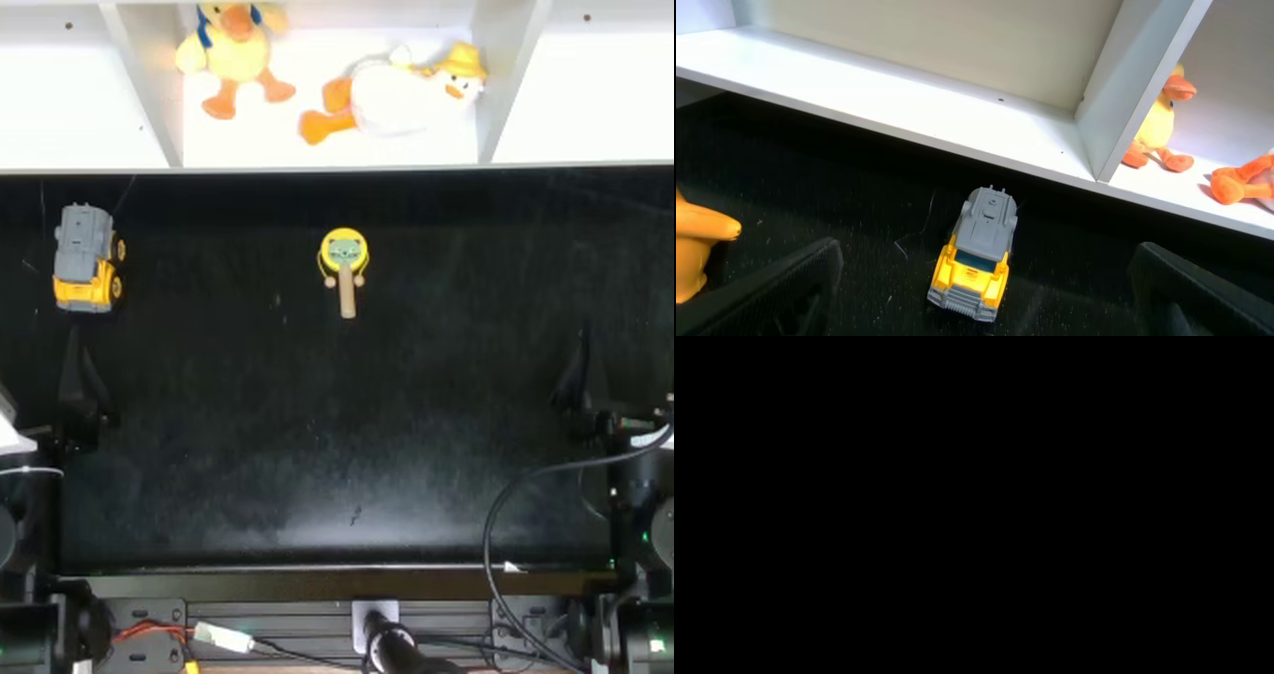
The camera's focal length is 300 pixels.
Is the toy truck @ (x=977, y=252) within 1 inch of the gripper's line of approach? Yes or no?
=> no
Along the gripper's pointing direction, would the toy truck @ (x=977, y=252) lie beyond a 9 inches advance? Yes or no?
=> no
